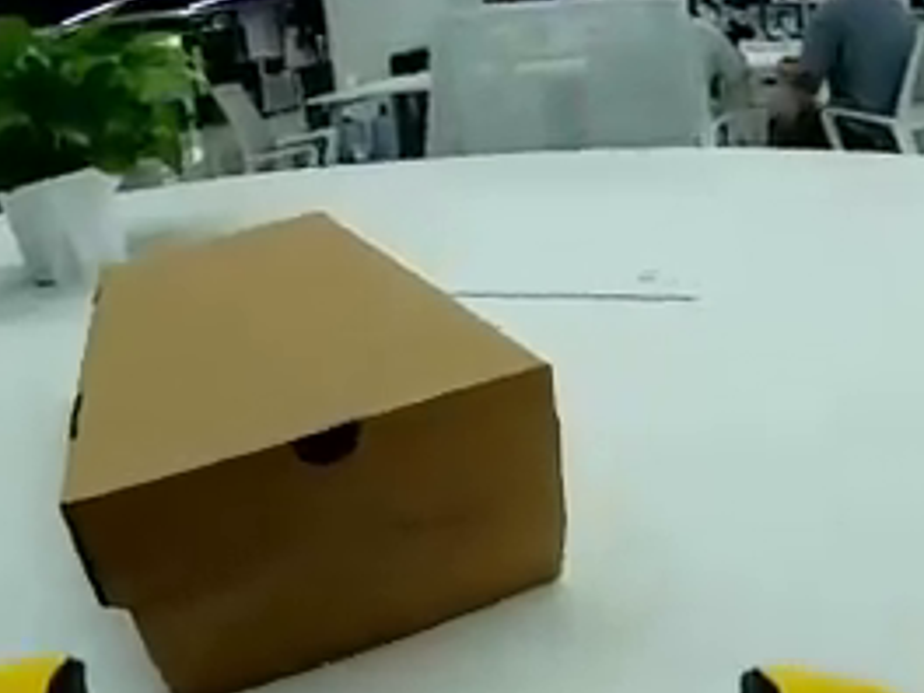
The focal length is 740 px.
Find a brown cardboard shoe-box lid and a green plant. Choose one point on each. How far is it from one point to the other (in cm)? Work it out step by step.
Brown cardboard shoe-box lid: at (316, 453), depth ~ 22.2 cm
Green plant: at (43, 103), depth ~ 76.1 cm
Offset across the image ~ 48.8 cm
Depth offset = 76.1 - 22.2 = 53.9 cm
Straight-line distance = sqrt(offset across the image**2 + depth offset**2) = sqrt(48.8**2 + 53.9**2) = 72.7 cm
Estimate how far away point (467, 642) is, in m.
0.255
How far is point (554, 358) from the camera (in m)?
0.453
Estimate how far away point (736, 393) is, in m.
0.378
